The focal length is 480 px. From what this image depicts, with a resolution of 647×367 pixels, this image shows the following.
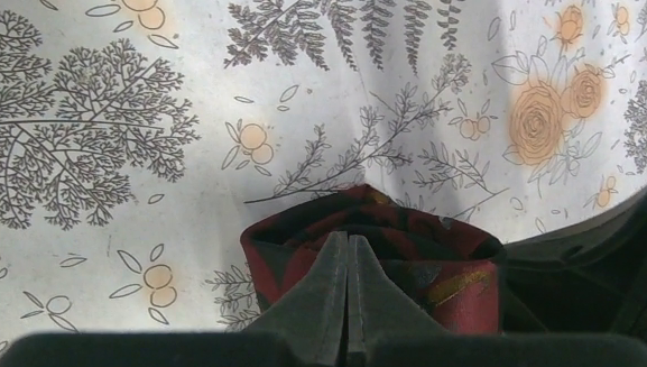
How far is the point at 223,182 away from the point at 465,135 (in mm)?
117

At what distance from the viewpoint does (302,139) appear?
0.19 m

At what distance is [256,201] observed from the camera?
18.9cm

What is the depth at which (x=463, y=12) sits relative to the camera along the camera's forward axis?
0.22 meters

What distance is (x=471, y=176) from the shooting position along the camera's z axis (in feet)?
0.76

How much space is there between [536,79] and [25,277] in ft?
0.78

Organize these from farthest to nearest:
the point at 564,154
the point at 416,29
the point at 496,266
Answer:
the point at 564,154
the point at 416,29
the point at 496,266

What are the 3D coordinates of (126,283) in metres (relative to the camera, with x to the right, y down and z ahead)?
(-0.069, 0.035, 0.173)

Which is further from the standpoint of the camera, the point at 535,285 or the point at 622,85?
the point at 622,85

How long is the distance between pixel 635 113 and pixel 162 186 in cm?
27.5

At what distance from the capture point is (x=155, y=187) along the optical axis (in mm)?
172

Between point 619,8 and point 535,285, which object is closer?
point 535,285

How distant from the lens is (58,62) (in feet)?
0.51

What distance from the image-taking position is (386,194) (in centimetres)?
21.3

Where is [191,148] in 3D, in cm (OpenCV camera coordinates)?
(-4.7, -1.2, 17.5)

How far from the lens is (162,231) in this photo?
175 millimetres

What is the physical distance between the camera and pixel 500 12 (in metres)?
0.23

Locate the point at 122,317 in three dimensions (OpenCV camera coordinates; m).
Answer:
(-0.070, 0.047, 0.174)

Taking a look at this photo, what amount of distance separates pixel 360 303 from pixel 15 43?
0.432 feet

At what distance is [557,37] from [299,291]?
0.22m

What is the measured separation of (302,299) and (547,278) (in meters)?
0.12

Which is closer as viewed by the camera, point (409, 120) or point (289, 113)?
point (289, 113)

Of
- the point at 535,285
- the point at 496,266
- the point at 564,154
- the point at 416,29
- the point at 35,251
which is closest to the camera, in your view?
the point at 496,266
